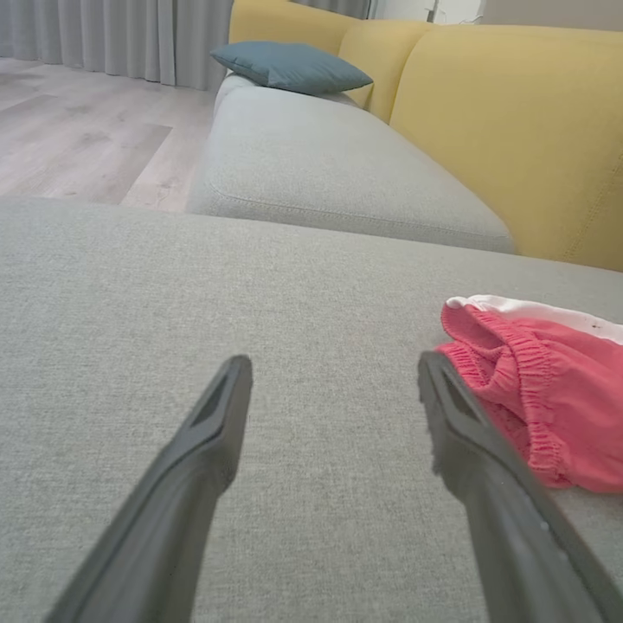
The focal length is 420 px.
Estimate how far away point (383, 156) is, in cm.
88.2
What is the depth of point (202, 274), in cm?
32.7
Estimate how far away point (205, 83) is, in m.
3.30
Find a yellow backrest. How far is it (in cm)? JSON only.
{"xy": [603, 131], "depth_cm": 63.8}
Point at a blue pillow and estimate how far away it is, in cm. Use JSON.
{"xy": [280, 66], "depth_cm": 150.9}
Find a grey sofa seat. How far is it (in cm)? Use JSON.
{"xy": [7, 347], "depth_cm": 23.2}
